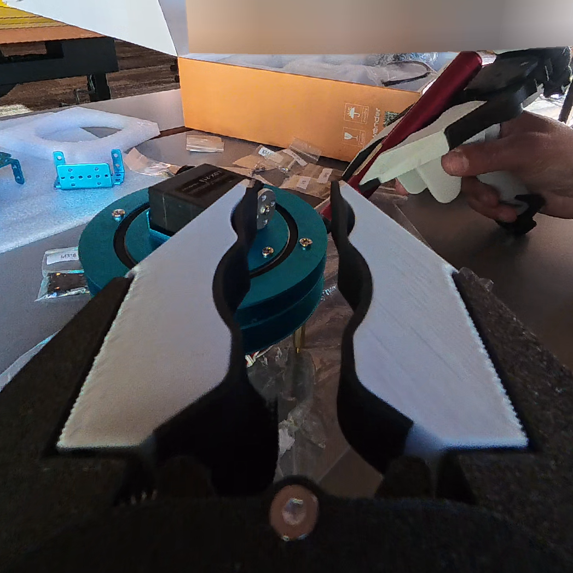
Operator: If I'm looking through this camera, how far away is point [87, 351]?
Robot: Approximately 8.0 cm.
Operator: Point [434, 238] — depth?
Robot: Point [434, 238] sits about 36.2 cm away.
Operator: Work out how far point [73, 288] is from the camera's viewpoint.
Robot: 29.4 cm from the camera.
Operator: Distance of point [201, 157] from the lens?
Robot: I'd say 46.9 cm.
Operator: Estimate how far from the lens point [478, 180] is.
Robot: Its depth is about 34.0 cm.
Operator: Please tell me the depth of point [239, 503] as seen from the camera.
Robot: It's roughly 5.7 cm from the lens.
